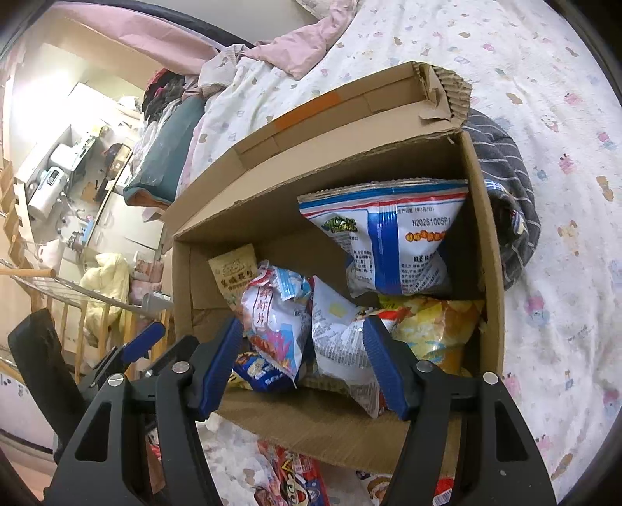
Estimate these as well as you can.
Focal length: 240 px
the spot at pixel <392, 210> z distance from camera - 12.4 centimetres
depth reading for the spot at pixel <309, 108> - 25.6 centimetres
far object the spot at pixel <238, 451> vs the spot at pixel <487, 266> - the spot at pixel <238, 451>
depth to the spot at pixel <169, 275> - 190.7 centimetres
viewer distance to the spot at pixel <183, 102> - 59.1 centimetres
the spot at pixel <316, 283> observed depth - 19.9 centimetres
3D dist the spot at pixel <487, 266> to the spot at pixel <392, 210> - 6.0 centimetres
